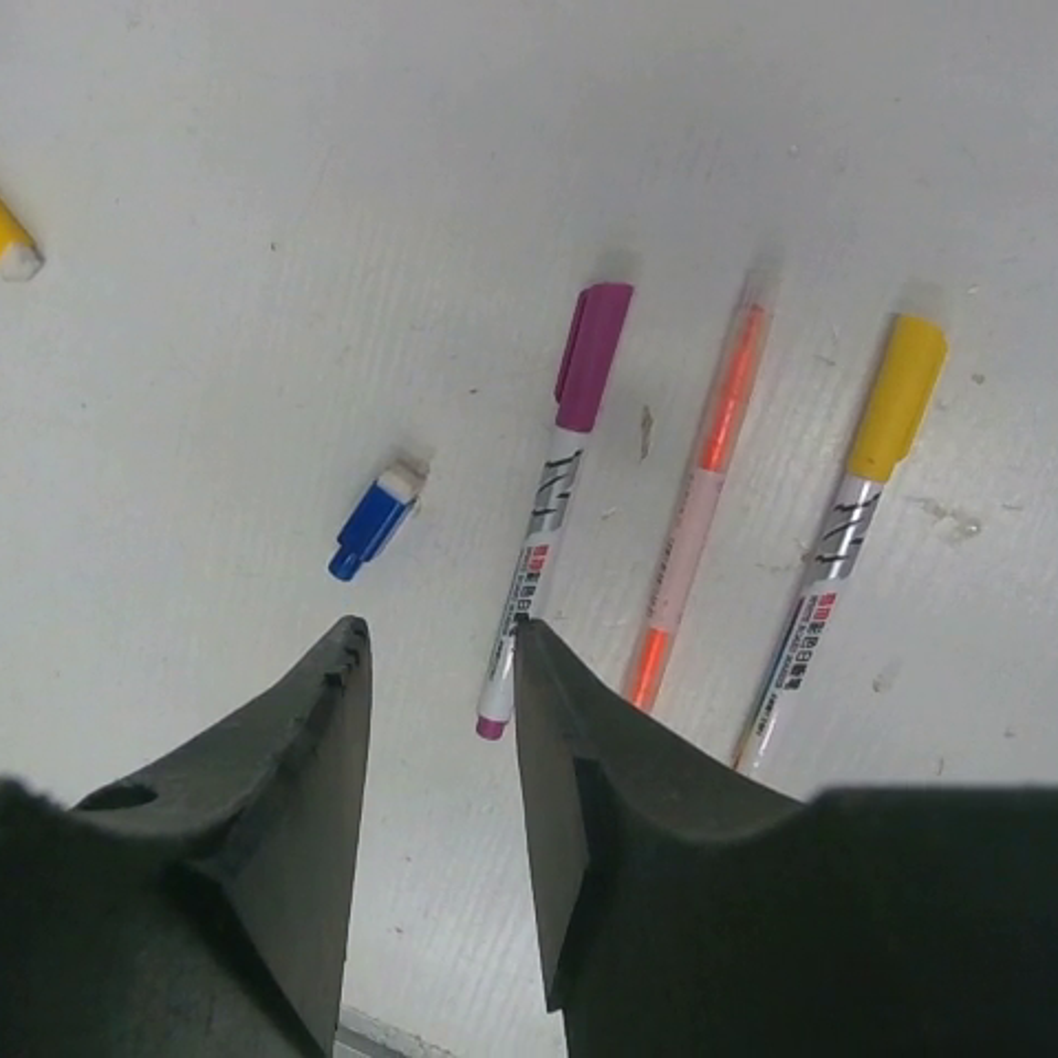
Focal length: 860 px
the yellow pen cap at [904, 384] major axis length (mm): 42
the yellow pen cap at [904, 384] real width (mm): 14
